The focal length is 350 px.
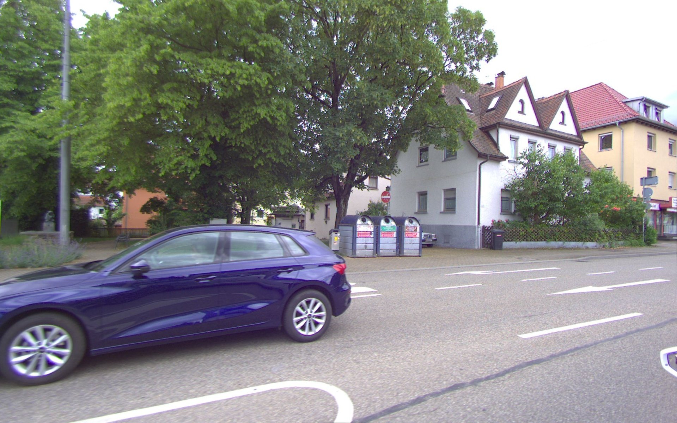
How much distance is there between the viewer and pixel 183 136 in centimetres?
1481

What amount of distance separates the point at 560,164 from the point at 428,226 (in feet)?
26.6

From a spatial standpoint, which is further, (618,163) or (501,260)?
(618,163)

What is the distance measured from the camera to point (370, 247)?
14.1 metres

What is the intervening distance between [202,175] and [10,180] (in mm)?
10449

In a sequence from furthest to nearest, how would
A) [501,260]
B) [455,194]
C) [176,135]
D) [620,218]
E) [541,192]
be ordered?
1. [620,218]
2. [455,194]
3. [541,192]
4. [501,260]
5. [176,135]

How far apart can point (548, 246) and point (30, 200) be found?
2911cm

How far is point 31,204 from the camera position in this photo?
2044 cm

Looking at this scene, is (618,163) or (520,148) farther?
(618,163)

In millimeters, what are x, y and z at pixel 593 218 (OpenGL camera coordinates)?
(15100, -254, -20776)

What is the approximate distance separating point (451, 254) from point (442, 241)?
6233mm

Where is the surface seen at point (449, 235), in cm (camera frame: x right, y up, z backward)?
(660, -127, -2115)

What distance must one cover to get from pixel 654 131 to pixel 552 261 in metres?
25.2

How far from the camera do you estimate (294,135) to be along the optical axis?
14.5 meters

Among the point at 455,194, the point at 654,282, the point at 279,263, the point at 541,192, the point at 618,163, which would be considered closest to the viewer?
the point at 279,263

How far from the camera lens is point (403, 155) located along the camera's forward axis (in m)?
25.6

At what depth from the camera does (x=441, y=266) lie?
1201 cm

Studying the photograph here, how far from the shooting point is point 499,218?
20.3 metres

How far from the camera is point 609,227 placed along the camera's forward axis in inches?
823

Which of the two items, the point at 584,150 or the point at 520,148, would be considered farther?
the point at 584,150

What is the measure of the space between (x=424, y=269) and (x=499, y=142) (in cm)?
1280

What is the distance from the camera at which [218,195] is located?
1667 centimetres

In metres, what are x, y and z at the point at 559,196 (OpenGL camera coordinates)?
(12.48, 0.99, -19.83)
